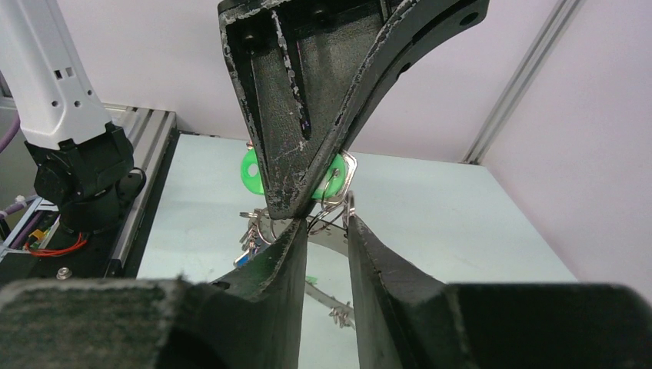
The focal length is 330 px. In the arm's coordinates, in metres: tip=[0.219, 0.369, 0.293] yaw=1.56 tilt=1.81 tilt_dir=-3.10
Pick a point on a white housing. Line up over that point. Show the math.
White housing: pixel (64, 114)
Going straight down, the gripper lands at: (327, 223)
Error right in the image: about -0.236 m
Error up in the image: about 0.178 m
Image right, in the arm's axes = (cos(yaw), sin(yaw)) = (cos(1.56), sin(1.56)) = (0.011, 1.000)
Image up, in the arm's axes = (-sin(yaw), cos(yaw)) = (-1.000, 0.011)
Move = error right * image right + error up * image up = -0.236 * (0.011, 1.000) + 0.178 * (-1.000, 0.011) = (-0.181, -0.234) m
New position = tip + move = (0.219, 0.369) + (-0.181, -0.234) = (0.038, 0.135) m
Length of the move = sqrt((-0.181)^2 + (-0.234)^2) = 0.296 m
Lined up before the move (within 0.02 m)? 0.296 >= 0.02, so no
